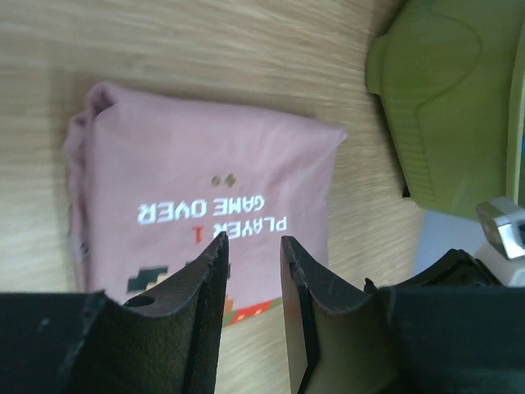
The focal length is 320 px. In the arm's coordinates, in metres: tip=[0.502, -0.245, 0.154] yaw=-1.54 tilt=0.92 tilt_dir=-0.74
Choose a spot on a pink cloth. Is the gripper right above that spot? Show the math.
Pink cloth: at (168, 172)
Where the gripper would land: (150, 194)
Offset right in the image ≈ 0.014 m
Offset up in the image ≈ 0.014 m
Image right, in the arm's axes = (cos(yaw), sin(yaw)) = (cos(-1.54), sin(-1.54)) = (0.031, -1.000)
Image up, in the arm's axes = (-sin(yaw), cos(yaw)) = (1.000, 0.031)
Move = offset right × image right + offset up × image up = 0.014 × (0.031, -1.000) + 0.014 × (1.000, 0.031) = (0.014, -0.014) m
Target = tip + move = (0.502, -0.245) + (0.014, -0.014) = (0.516, -0.259) m
Distance to move = √(0.014² + (-0.014)²) = 0.01980 m
Lined up (within 0.02 m)? 0.01980 < 0.02, so yes
